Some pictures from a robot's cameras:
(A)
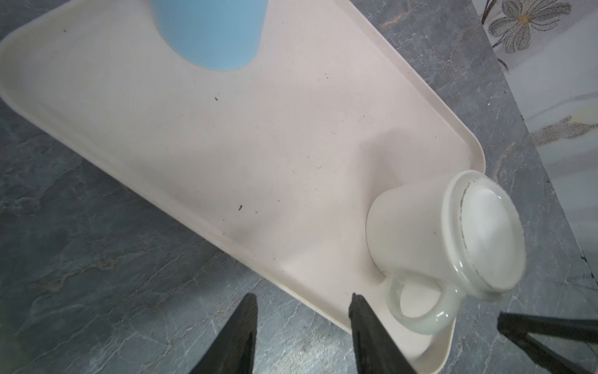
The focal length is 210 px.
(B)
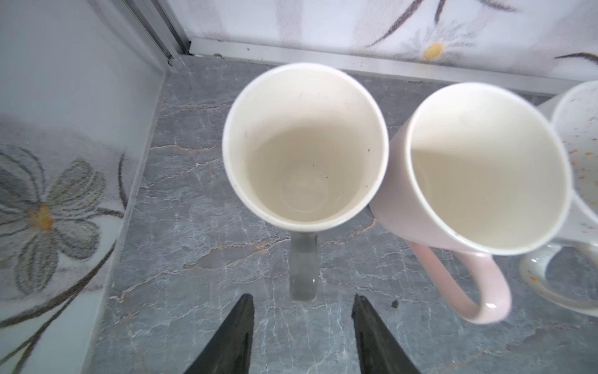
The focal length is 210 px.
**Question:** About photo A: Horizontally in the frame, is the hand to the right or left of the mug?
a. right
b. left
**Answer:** b.

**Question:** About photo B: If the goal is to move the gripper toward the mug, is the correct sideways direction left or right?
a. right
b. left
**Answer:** a.

